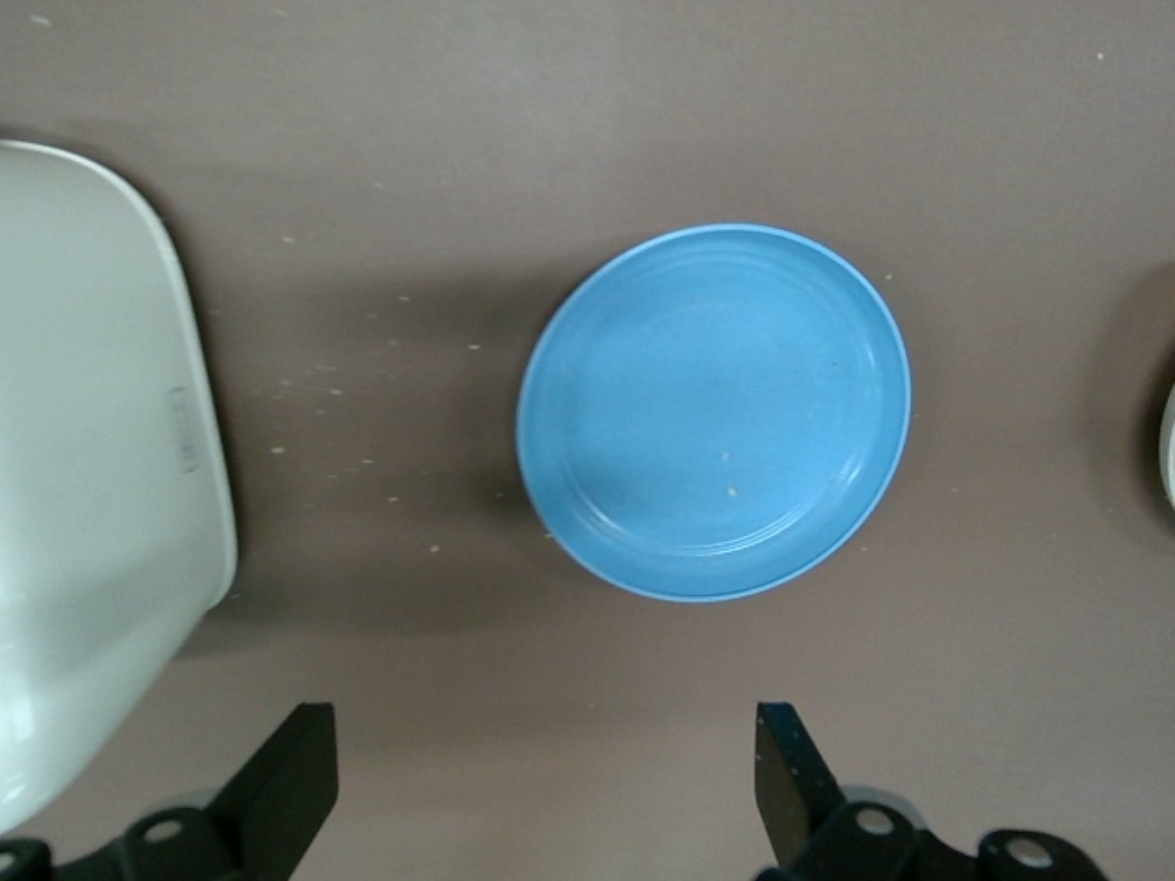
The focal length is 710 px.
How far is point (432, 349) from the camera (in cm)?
35.2
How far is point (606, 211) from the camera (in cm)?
33.7
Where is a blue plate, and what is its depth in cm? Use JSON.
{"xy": [716, 413], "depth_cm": 37.5}
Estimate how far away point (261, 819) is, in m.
0.12
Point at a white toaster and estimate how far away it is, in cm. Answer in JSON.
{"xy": [92, 461], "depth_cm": 24.7}
